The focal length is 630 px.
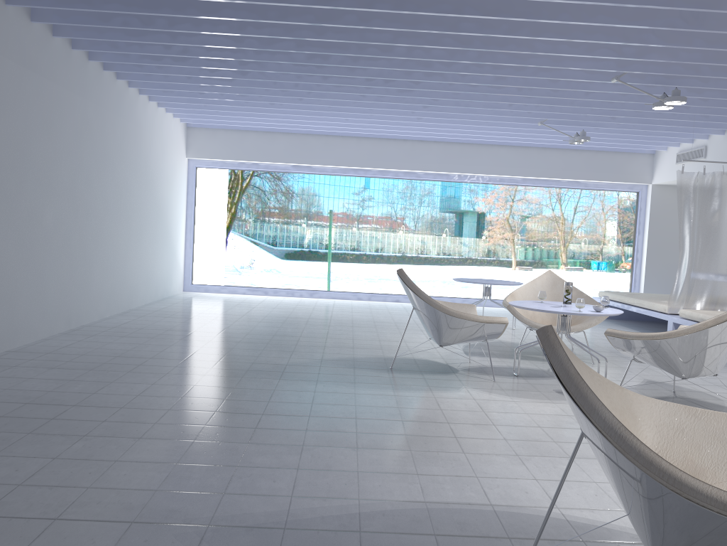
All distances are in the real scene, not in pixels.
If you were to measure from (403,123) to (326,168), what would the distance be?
168 centimetres

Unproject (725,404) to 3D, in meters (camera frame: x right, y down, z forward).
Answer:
(2.39, 0.87, 4.16)

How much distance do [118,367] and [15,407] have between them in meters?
1.05

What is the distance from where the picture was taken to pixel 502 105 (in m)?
6.93

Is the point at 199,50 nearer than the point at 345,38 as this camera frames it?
No

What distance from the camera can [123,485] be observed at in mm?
2364

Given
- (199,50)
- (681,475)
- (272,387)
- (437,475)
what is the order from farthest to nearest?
(199,50) > (272,387) > (437,475) > (681,475)

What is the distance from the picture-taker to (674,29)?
417cm

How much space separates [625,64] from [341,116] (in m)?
3.68

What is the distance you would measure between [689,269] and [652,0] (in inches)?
148

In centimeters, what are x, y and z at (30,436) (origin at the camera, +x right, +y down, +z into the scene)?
(-150, 74, 283)

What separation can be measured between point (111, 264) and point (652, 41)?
5386 millimetres

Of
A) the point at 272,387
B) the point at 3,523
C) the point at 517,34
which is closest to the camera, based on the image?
the point at 3,523

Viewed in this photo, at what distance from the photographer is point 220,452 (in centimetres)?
277

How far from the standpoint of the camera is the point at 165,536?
1.99 meters

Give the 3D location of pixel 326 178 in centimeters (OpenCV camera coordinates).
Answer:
(-66, -167, 1116)

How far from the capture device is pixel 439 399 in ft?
12.8

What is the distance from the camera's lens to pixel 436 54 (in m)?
5.16

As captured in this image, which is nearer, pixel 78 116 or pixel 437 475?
pixel 437 475

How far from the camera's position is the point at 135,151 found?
7.17 meters

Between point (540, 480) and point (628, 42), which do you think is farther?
point (628, 42)

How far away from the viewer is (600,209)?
37.1ft

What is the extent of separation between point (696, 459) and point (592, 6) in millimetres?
3229
